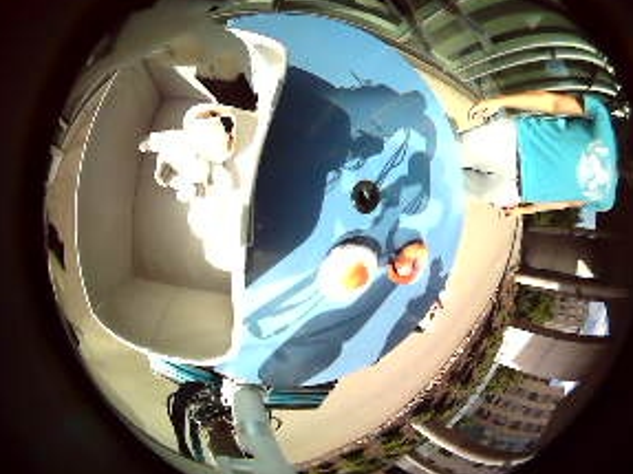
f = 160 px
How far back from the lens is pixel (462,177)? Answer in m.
Close to 0.482 m.
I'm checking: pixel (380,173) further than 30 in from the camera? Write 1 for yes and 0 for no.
0
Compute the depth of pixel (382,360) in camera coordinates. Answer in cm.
That's 162.9 cm.
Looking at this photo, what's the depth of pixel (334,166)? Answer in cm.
About 30.7 cm from the camera.
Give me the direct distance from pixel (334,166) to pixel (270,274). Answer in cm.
Best guess: 23.8 cm.
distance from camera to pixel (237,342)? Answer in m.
It's roughly 0.145 m from the lens.
